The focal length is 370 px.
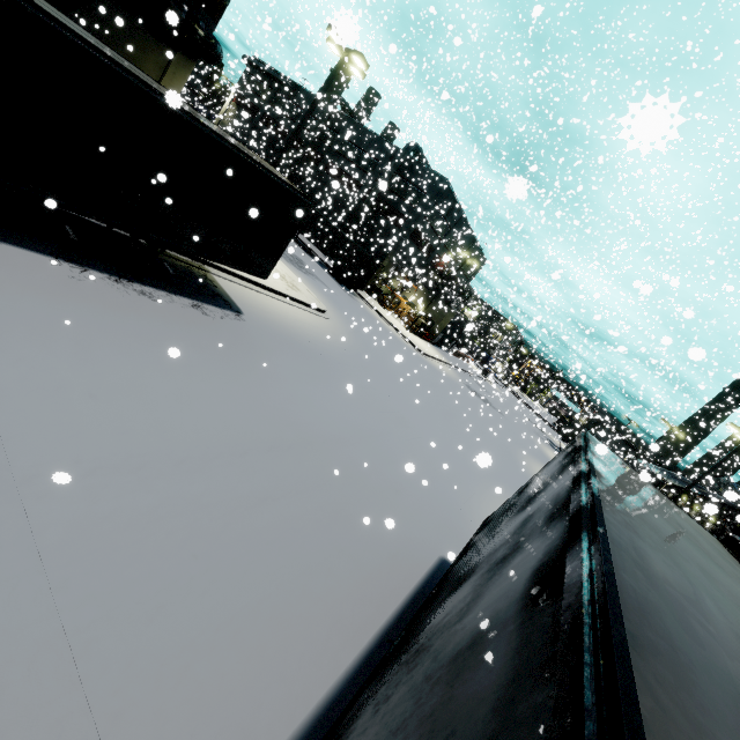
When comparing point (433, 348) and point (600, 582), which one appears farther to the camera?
point (433, 348)

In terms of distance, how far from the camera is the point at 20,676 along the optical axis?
2.92 metres

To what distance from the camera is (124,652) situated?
11.3 feet

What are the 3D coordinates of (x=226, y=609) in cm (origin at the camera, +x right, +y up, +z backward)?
(-169, -282, -435)

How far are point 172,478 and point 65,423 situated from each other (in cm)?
152

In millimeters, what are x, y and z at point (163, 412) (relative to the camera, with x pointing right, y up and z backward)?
(-3480, -712, -6238)

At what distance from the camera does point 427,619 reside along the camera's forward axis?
3.83 meters

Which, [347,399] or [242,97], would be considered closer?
[347,399]

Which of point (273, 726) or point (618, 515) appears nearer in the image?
point (618, 515)

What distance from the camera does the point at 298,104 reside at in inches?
2009

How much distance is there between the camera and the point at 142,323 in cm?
795

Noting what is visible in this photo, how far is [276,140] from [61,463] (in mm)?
59193

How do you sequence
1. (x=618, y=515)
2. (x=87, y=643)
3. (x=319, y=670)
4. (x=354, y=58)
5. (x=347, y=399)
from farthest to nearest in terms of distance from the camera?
(x=354, y=58)
(x=347, y=399)
(x=319, y=670)
(x=87, y=643)
(x=618, y=515)

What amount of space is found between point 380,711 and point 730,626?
219 centimetres

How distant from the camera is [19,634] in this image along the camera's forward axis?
3088 millimetres

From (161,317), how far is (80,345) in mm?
2585

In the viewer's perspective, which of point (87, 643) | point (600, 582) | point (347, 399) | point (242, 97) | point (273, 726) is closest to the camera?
point (600, 582)

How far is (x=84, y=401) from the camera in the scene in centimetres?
536

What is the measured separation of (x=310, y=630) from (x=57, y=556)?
3042mm

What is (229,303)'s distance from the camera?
40.3 feet

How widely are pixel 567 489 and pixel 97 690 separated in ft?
14.8

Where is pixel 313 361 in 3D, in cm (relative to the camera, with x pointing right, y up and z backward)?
(-202, 31, -1330)

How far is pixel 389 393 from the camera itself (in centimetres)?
1655
